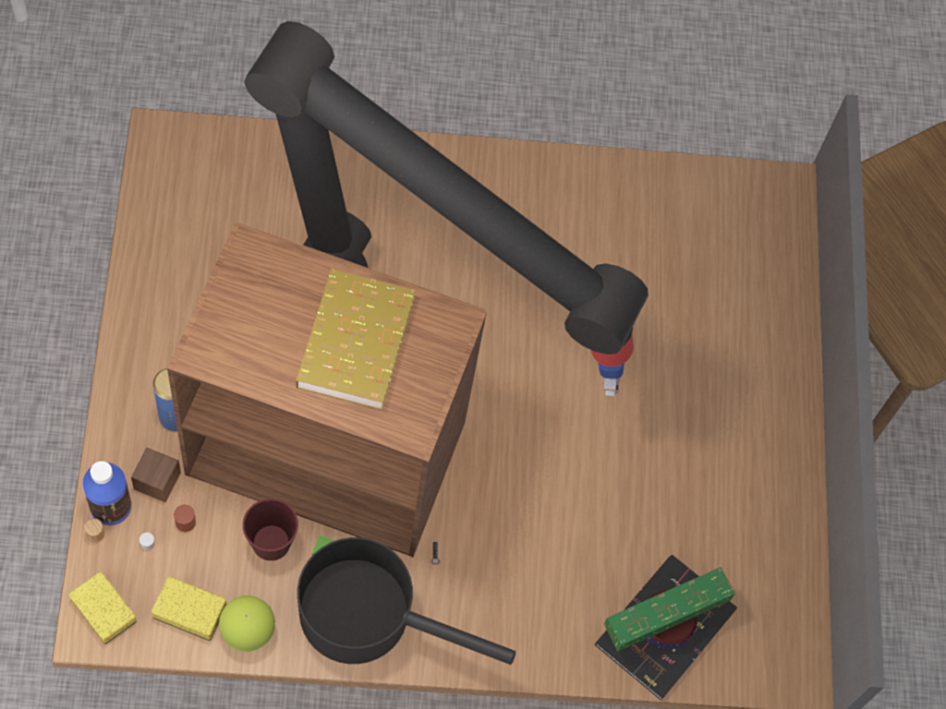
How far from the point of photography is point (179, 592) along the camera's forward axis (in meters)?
2.812

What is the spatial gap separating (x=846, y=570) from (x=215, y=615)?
94.3cm

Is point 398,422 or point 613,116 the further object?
point 613,116

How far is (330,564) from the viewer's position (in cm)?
287.4

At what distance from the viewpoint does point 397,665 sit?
2.826 meters

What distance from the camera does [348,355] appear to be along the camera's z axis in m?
2.555

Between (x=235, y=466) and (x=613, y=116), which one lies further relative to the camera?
(x=613, y=116)

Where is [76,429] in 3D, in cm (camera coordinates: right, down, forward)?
(-77.7, 14.7, 370.6)

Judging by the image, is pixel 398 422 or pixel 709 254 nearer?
pixel 398 422

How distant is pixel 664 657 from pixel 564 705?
741 mm

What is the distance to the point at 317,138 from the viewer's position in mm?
2677

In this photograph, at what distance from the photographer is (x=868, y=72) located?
165.46 inches

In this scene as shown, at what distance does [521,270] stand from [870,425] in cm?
60.1

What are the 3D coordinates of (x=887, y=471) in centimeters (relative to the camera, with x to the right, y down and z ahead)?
(83.3, 23.5, 380.6)

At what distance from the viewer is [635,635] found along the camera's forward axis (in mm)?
2789

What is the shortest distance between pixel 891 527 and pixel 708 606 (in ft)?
3.441

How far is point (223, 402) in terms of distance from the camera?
2.756 meters
